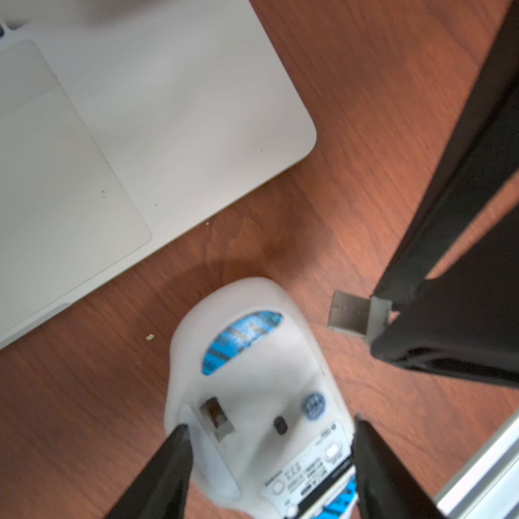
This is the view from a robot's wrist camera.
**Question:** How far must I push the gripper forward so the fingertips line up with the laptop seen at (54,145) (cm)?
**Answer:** 6 centimetres

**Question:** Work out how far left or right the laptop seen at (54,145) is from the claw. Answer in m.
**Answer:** left by 0.09 metres

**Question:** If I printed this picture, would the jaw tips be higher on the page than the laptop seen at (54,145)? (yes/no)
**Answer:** no

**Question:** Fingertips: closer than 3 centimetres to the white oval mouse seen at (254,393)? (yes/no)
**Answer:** yes

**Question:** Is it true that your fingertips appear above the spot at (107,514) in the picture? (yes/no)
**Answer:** yes

